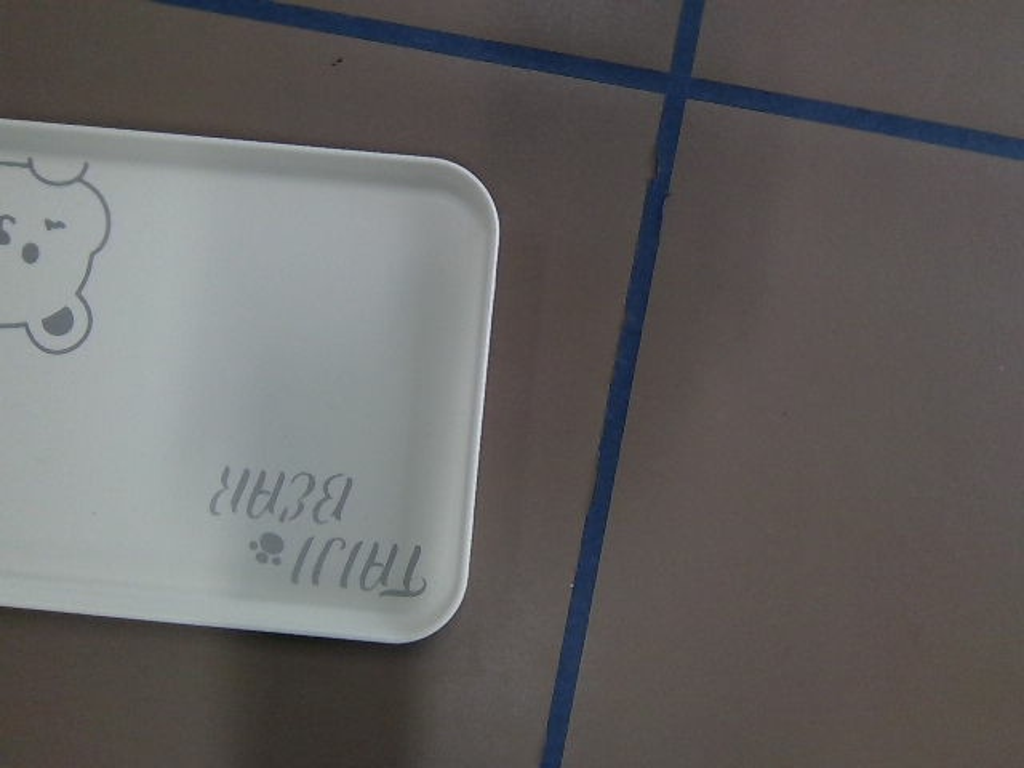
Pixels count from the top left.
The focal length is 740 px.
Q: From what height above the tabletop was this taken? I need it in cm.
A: 35.0cm
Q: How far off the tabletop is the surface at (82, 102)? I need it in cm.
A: 0.0cm
